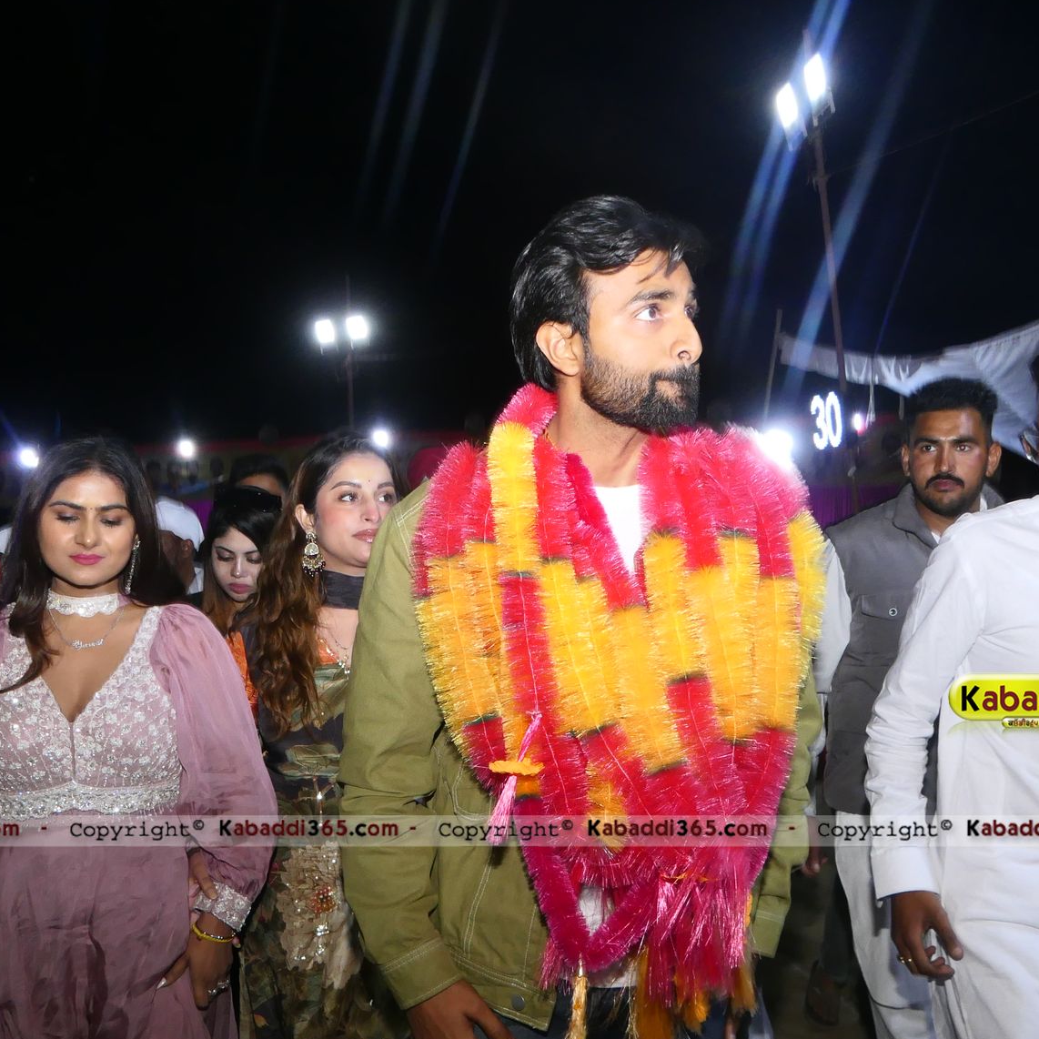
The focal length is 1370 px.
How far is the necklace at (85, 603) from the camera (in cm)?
214.0
